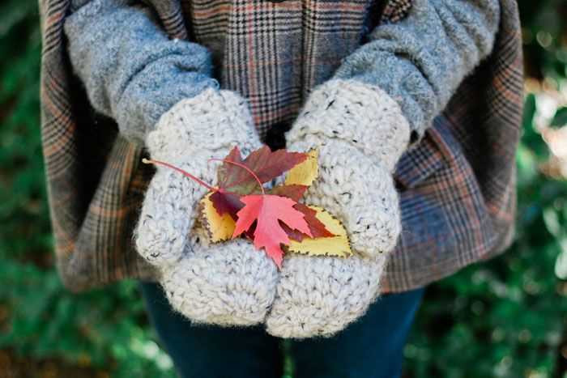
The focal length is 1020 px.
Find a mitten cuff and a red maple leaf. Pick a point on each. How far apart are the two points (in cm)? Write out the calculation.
Mitten cuff: at (354, 120), depth: about 98.4 cm
Red maple leaf: at (249, 176), depth: about 96.1 cm
Offset in the image plane: about 11.4 cm
Depth offset = 98.4 - 96.1 = 2.3 cm
Total distance = sqrt(offset in the image plane^2 + depth offset^2) = sqrt(11.4^2 + 2.3^2) = 11.6 cm
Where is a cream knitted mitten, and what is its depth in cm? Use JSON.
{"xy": [351, 198], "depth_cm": 94.3}
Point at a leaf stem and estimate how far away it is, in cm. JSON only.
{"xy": [179, 171], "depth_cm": 95.1}
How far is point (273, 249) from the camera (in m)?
0.939
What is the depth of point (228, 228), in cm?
95.2
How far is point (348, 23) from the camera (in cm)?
106.0
